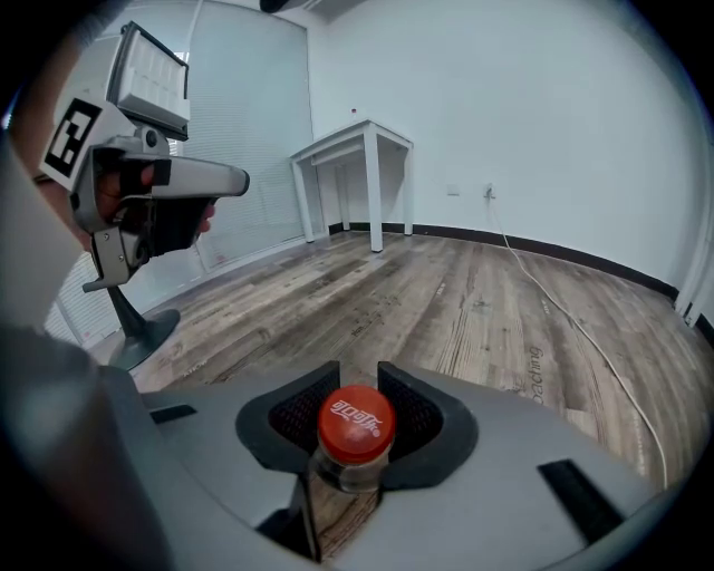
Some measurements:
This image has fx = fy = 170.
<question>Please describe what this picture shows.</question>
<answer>A gripper holds a bottle with a red cap in a room with a wood-patterned floor, a white table by the wall, and another hand-held device on the left.</answer>
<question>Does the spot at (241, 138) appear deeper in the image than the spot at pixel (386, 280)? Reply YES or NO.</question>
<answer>YES</answer>
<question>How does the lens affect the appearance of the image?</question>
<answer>The wide-angle lens curves straight lines and leaves dark, rounded corners.</answer>
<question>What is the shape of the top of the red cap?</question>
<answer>Round</answer>
